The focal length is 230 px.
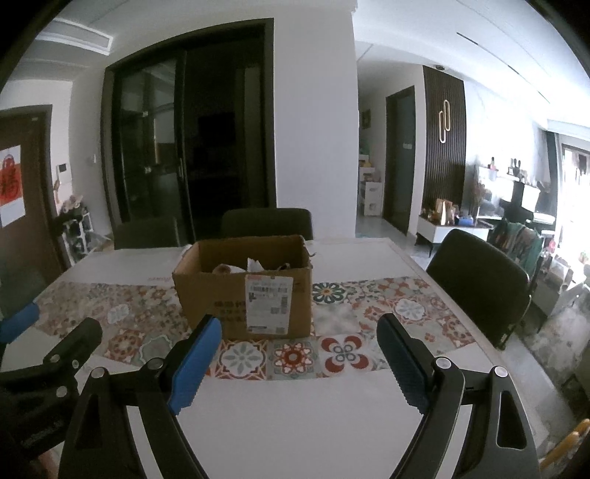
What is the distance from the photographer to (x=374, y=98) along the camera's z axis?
3137mm

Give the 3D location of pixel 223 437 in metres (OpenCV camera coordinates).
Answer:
(-0.104, 0.254, 0.225)

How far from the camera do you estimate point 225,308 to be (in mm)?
369

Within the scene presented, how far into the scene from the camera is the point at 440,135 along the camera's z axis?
2.046m

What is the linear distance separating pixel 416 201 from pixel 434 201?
23.3 cm

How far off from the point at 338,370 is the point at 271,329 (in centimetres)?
14.0

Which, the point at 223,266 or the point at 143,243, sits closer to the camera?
the point at 223,266

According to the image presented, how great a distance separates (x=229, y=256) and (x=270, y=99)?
4.384ft

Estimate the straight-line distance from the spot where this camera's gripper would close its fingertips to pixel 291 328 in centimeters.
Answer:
28.9

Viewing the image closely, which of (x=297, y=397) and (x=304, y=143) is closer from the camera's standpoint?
(x=297, y=397)

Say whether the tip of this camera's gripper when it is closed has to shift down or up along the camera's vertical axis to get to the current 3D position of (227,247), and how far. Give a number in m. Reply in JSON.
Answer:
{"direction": "up", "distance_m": 0.050}

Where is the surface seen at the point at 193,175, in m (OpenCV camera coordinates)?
(-0.841, -0.632, 1.614)

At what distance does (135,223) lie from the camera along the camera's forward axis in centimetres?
84.1

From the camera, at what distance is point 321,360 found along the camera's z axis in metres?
0.364

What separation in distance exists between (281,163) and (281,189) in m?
0.190

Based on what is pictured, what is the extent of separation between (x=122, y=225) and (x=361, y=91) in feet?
14.108

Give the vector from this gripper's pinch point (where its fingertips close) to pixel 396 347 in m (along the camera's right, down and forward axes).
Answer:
(0.042, 0.004, -0.043)

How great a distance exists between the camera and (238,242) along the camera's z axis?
1.546 feet

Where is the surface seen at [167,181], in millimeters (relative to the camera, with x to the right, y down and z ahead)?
(-1080, -597, 1593)

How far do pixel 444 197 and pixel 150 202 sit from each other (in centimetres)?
325.8

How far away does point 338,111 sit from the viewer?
1.354 metres

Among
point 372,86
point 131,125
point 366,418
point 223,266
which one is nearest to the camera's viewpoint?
point 366,418

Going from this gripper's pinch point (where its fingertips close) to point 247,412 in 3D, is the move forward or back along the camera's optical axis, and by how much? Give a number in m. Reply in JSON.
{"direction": "forward", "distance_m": 0.140}

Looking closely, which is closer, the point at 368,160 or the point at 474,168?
the point at 474,168

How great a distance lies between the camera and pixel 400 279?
59.2cm

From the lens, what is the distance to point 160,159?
4.945ft

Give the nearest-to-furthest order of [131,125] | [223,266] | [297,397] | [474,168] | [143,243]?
[297,397]
[223,266]
[143,243]
[131,125]
[474,168]
